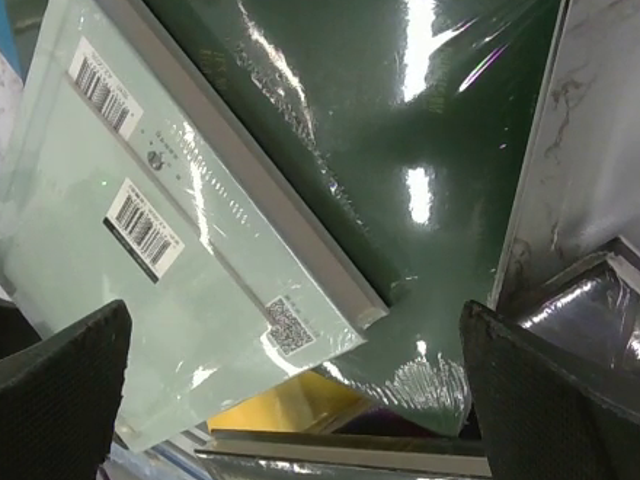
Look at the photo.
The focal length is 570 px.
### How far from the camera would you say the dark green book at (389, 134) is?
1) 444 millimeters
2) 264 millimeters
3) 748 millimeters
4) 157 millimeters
4

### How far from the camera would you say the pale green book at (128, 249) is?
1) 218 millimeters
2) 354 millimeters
1

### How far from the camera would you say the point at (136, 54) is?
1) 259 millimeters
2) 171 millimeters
2

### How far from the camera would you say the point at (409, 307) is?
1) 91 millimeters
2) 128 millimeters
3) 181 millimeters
3

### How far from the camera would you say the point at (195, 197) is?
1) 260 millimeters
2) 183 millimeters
2

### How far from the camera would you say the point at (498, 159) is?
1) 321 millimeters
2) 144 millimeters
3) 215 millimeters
2

